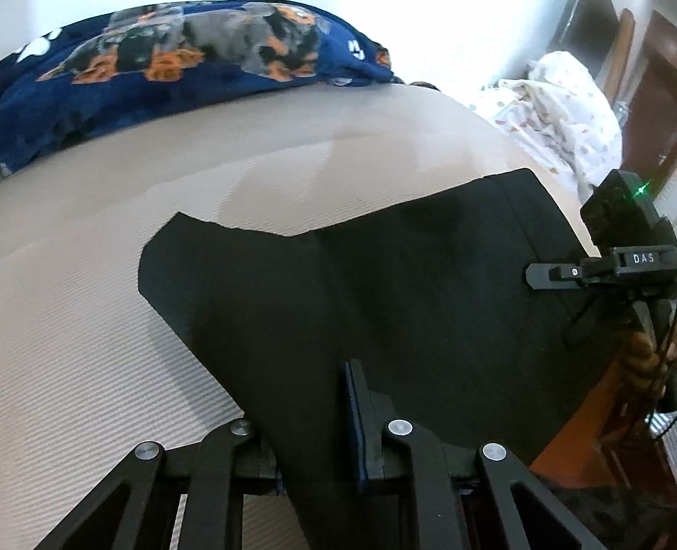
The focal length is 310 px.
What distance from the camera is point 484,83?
90.0cm

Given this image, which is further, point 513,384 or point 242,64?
point 242,64

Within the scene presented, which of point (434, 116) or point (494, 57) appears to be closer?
point (434, 116)

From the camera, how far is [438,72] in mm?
767

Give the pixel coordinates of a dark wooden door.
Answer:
[663, 94]

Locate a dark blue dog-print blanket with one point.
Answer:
(140, 74)

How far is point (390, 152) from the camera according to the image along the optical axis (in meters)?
0.380

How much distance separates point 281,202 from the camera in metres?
0.273

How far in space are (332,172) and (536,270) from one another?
221mm

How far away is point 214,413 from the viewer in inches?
6.08

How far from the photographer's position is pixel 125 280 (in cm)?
18.9

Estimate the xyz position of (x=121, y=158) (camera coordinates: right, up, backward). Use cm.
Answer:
(-23.9, 13.4, -27.0)

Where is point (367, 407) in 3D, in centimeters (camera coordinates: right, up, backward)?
(1.0, -4.1, -9.1)

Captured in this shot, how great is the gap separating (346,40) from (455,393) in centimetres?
58.1

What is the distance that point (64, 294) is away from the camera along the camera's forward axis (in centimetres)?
16.7

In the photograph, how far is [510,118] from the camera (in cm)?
80.6

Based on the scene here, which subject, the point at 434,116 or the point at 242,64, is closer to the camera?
the point at 242,64

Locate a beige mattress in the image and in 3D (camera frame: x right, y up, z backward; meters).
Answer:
(64, 323), at (-0.192, -0.032, -0.155)

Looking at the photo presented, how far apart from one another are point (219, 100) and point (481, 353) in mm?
441

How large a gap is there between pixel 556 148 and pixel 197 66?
3.440 ft
